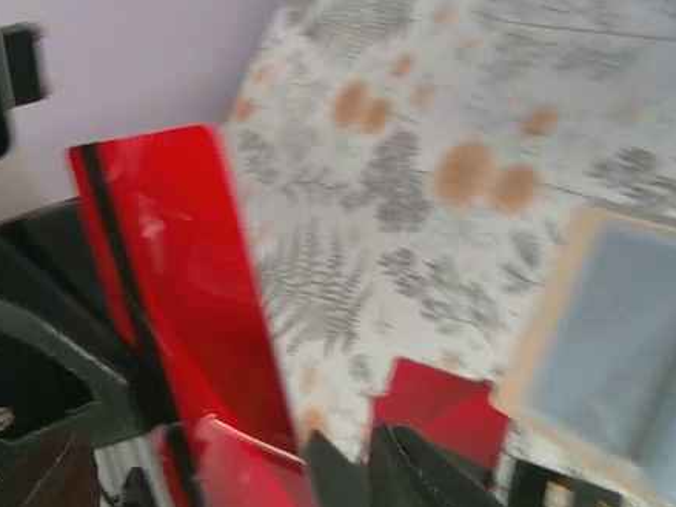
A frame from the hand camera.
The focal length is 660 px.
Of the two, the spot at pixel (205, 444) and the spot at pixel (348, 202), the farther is the spot at pixel (348, 202).
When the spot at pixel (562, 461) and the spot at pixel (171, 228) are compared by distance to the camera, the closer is the spot at pixel (171, 228).
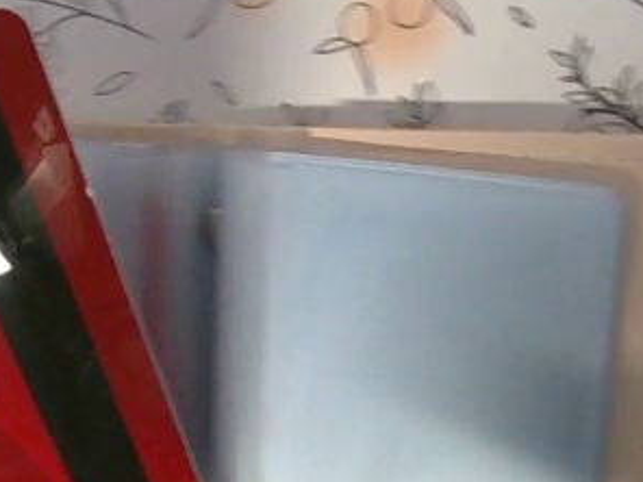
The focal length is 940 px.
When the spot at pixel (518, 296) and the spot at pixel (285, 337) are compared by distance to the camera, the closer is the spot at pixel (518, 296).
